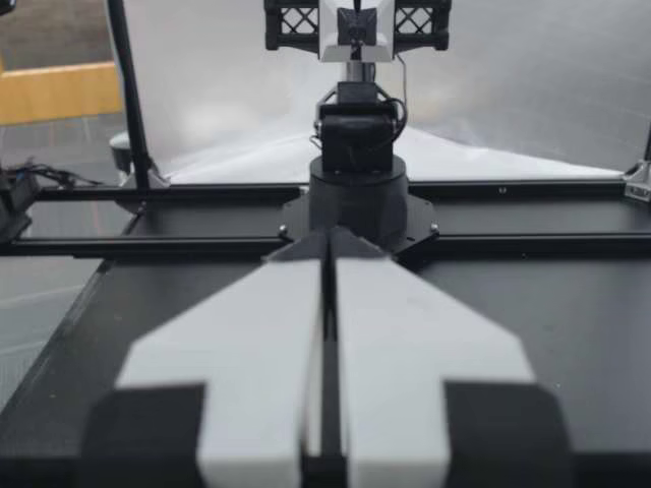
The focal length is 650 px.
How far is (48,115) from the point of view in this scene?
406.0cm

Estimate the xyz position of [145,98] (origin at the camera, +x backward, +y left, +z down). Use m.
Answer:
(-0.948, 0.258, -0.228)

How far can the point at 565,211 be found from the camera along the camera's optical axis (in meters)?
0.915

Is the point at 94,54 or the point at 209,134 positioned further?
the point at 94,54

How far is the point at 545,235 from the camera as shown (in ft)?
2.683

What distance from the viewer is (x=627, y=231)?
0.823m

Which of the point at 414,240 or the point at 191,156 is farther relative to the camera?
the point at 191,156

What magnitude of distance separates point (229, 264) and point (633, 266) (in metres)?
0.486

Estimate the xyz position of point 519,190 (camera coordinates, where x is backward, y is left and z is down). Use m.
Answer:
(-0.964, -0.293, -0.094)

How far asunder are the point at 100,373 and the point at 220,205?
0.393 m

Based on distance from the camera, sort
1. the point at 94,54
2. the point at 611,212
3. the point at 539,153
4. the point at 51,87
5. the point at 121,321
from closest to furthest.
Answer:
the point at 121,321, the point at 611,212, the point at 539,153, the point at 51,87, the point at 94,54

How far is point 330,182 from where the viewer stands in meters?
0.713

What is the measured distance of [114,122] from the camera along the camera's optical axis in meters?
4.009

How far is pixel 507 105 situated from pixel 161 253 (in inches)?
24.03

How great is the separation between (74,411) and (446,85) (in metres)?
0.793

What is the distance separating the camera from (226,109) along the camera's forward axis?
1.014 meters

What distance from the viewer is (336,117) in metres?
0.678

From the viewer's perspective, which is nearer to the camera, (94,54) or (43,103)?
(43,103)

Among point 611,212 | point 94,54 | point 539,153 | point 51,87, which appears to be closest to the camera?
point 611,212

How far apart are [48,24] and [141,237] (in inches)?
186.91

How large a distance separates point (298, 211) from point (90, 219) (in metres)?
0.329

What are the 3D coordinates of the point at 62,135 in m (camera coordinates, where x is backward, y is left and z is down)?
(-3.812, 1.529, -0.695)

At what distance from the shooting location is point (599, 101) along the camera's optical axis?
39.39 inches
